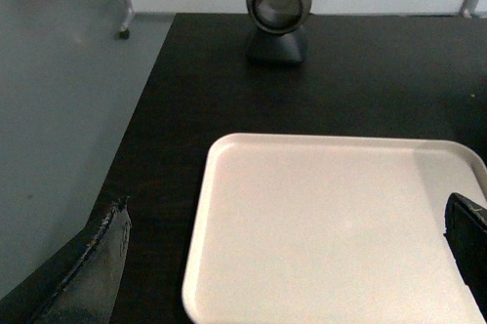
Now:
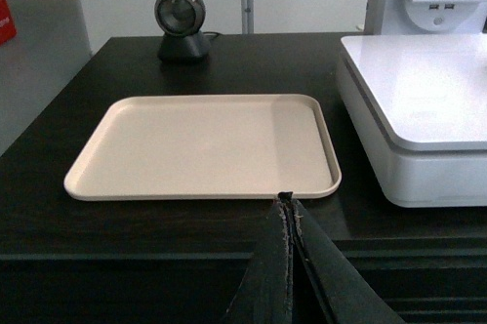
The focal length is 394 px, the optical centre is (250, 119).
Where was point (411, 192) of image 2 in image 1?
out of view
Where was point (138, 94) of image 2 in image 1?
[237, 122]
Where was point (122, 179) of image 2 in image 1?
[252, 286]
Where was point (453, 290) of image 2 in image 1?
out of view
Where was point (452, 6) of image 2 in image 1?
out of view
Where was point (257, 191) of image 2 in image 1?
out of view
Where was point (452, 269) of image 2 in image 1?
out of view
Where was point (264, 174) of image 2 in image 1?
[441, 292]
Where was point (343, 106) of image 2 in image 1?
out of view
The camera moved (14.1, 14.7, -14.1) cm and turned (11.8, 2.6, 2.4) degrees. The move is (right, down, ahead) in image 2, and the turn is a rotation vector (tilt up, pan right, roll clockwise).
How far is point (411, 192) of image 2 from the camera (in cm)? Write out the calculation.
Match in image 1: out of view, so can't triangulate
Depth: about 36.5 cm
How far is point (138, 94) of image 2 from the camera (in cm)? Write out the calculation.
Match in image 1: (237, 122)
Lens distortion: small
Without the rotation = (237, 122) rotated by (-11.8, -2.6, -2.4) degrees = (220, 205)
Parallax in y = 205 - 94 = 111 px
Pixels from centre = 205 - 119 = 86 px
Depth = (focal length * move down - pixels from centre * move ahead) / parallax = (394 * 14.7 - 86 * (-14.1)) / 111 = (5791.8 - (-1212.6)) / 111 = 7004.4 / 111 = 63.1 cm
